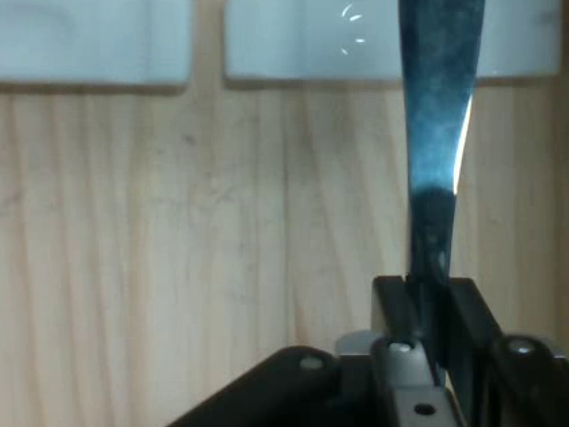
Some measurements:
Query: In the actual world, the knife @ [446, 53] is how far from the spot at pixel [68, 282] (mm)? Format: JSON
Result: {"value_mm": 198}
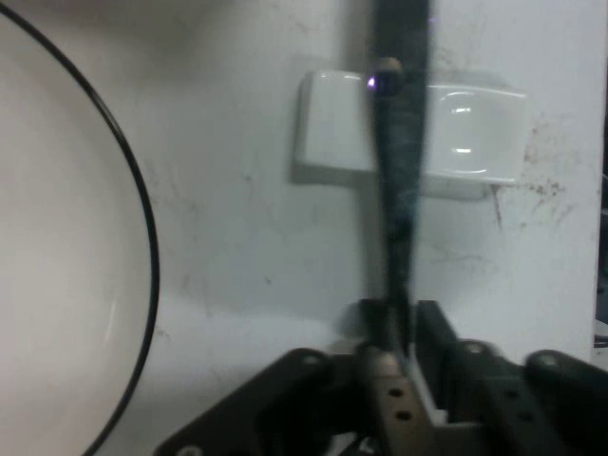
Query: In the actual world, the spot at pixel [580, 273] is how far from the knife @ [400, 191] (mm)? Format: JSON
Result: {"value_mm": 76}
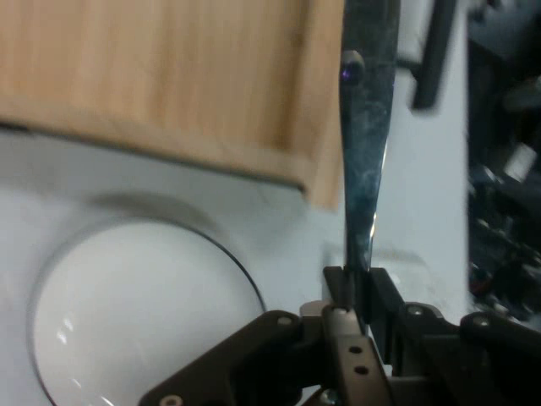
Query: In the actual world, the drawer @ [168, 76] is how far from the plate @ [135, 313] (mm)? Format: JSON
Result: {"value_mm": 180}
